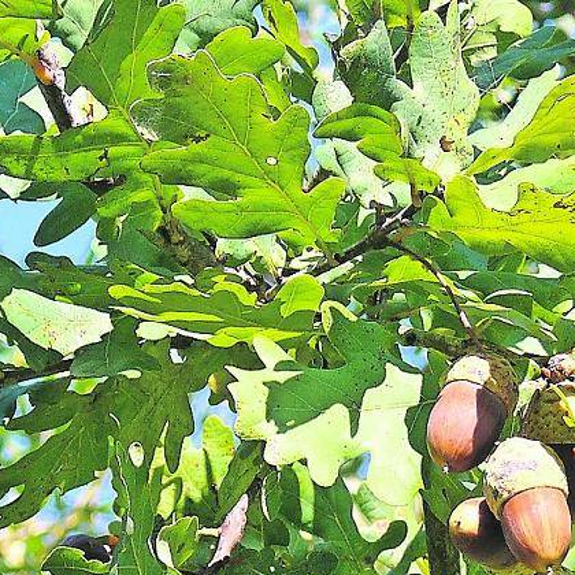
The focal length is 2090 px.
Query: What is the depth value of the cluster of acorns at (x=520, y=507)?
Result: 424 millimetres.
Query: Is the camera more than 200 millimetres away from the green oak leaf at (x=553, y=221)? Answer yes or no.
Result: Yes.
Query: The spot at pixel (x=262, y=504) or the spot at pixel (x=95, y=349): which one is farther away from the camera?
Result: The spot at pixel (x=262, y=504).
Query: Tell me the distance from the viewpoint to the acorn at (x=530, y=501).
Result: 425 millimetres.
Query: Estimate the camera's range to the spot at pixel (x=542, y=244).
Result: 449 millimetres.
